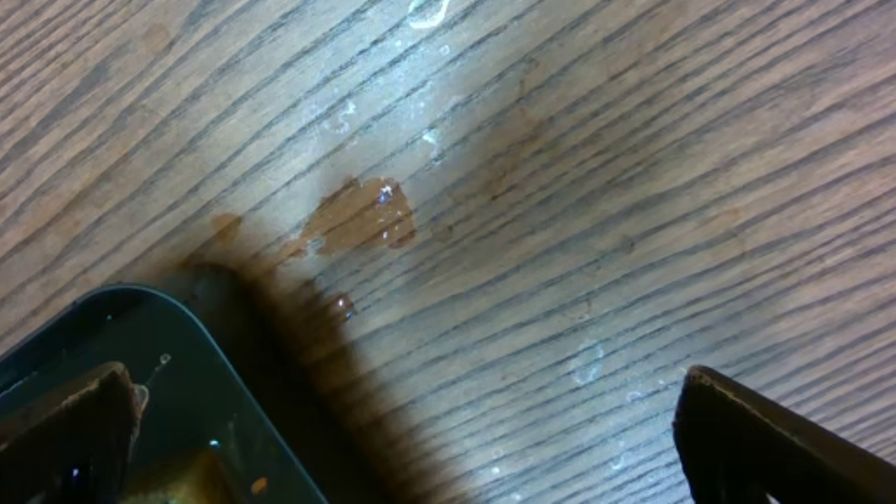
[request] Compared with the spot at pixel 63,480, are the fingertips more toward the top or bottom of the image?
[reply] Top.
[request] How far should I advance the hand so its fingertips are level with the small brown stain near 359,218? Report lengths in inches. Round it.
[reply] 4
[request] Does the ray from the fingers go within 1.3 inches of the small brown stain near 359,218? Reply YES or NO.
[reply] YES.
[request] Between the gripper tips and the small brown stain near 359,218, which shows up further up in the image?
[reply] The small brown stain near 359,218.
